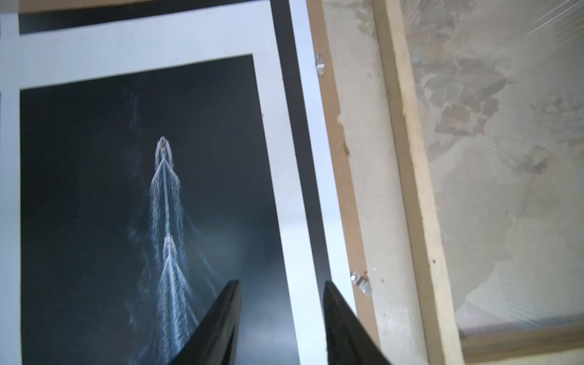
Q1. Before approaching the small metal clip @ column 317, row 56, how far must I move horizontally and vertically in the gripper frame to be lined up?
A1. 3.9 centimetres to the right; 9.7 centimetres up

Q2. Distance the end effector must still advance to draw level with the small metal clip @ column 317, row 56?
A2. 16.9 centimetres

